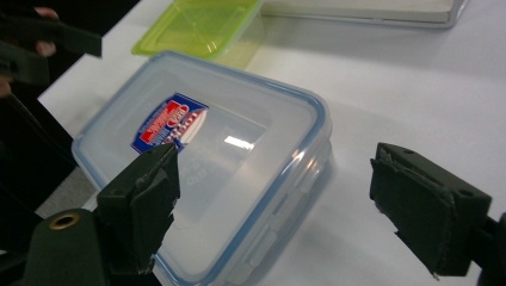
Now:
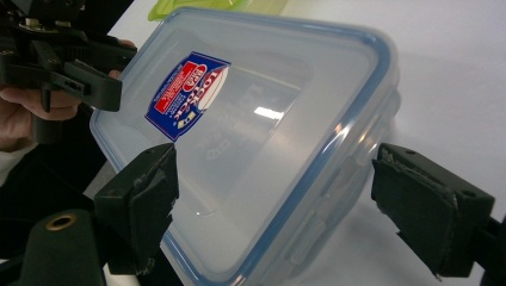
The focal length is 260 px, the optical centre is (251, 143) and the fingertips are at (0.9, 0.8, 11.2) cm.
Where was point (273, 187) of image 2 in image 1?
[239, 206]
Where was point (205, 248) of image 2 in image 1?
[183, 256]
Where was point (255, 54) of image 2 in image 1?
[229, 101]
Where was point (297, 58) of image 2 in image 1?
[262, 108]
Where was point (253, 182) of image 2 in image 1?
[224, 203]
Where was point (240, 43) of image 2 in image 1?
[217, 90]
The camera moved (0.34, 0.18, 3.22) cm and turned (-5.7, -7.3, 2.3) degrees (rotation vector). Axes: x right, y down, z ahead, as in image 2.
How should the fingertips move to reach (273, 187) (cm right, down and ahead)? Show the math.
Same point in image 1: (239, 206)
Lens distortion: small
Without the rotation = (239, 206) rotated by (5.7, 7.3, -2.3) degrees = (274, 179)
Disparity in y = 179 - 187 = -8 px, too small to triangulate
Depth ~ 9.6 cm
Right of the camera = (x - centre x) * depth / focal length = (273 - 251) * 9.6 / 260 = 0.8 cm
Down from the camera = (y - centre y) * depth / focal length = (187 - 143) * 9.6 / 260 = 1.6 cm
Offset = (right, down, depth) - fingertips = (0.8, 1.6, 9.6) - (0.9, 0.8, 11.2) = (-0.1, 0.8, -1.6) cm
Between the fingers? yes
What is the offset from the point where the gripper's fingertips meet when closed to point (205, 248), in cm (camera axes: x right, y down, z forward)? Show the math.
Same point in image 1: (183, 256)
Lens distortion: small
Without the rotation = (183, 256) rotated by (5.7, 7.3, -2.3) degrees = (223, 226)
Disparity in y = 226 - 248 = -22 px
Pixels from centre = 226 - 143 = 83 px
Depth = (focal length * move down - pixels from centre * move ahead) / disparity = (260 * 0.18 - 83 * 3.22) / (-22) = (46.8 - 267.26) / (-22) = -220.46 / (-22) = 10.0 cm
Right of the camera = (x - centre x) * depth / focal length = (205 - 251) * 10.0 / 260 = -1.8 cm
Down from the camera = (y - centre y) * depth / focal length = (248 - 143) * 10.0 / 260 = 4.0 cm
Offset = (right, down, depth) - fingertips = (-1.8, 4.0, 10.0) - (0.9, 0.8, 11.2) = (-2.7, 3.2, -1.2) cm
Between the fingers? no
